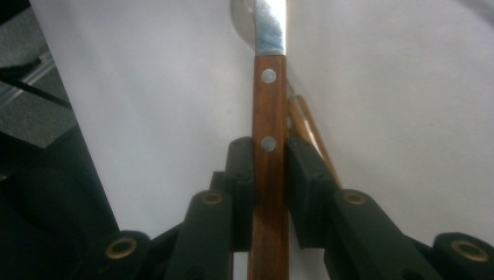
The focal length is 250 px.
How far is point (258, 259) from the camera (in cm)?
8.4
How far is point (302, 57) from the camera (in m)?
0.14
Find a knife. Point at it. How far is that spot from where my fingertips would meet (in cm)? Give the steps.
Where the fingertips would meet: at (266, 154), depth ≈ 11.2 cm
Knife: at (268, 125), depth ≈ 9.3 cm
Forward = object depth − fingertip depth = 9.3 − 11.2 = -1.9 cm
Right of the fingertips ≈ -0.1 cm
Down from the fingertips ≈ -1.2 cm
Total distance = √(forward² + right² + down²) = √((-1.9)² + (-0.1)² + (-1.2)²) = 2.2 cm
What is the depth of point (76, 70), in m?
0.18
